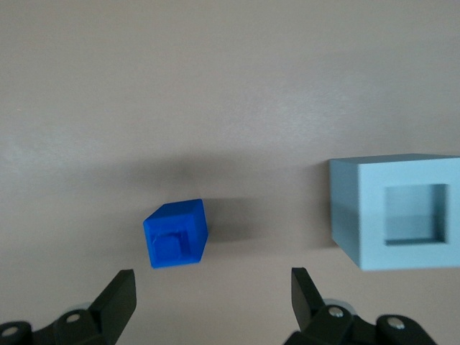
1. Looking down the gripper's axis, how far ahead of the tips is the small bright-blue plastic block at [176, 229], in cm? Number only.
8.9
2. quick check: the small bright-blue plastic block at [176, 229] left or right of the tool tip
left
